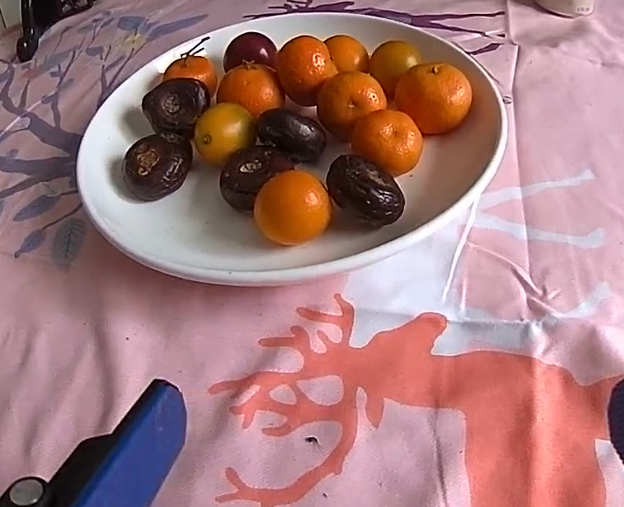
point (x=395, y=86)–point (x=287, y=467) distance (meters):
0.236
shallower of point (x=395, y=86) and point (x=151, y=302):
point (x=151, y=302)
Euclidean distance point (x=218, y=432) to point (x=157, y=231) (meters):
0.114
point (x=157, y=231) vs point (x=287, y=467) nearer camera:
point (x=287, y=467)
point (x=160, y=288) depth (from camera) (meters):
0.254
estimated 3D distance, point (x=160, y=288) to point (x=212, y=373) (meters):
0.058
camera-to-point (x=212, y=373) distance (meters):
0.221
